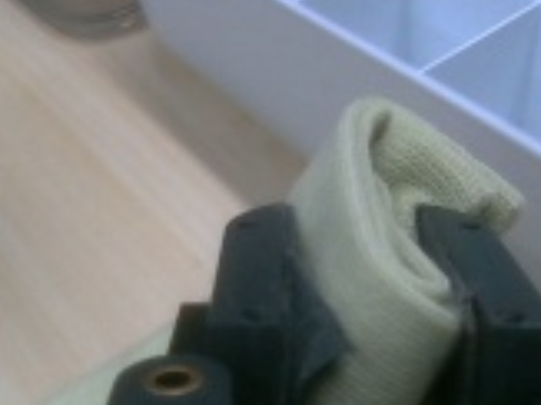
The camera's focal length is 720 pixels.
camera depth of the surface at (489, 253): 8.7 centimeters
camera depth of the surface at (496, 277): 8.1 centimeters
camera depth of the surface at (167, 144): 30.0 centimeters
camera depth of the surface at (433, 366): 8.0 centimeters
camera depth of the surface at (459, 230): 9.3 centimeters
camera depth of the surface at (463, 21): 27.2 centimeters
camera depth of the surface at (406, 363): 7.9 centimeters
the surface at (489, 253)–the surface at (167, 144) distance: 22.6 centimeters
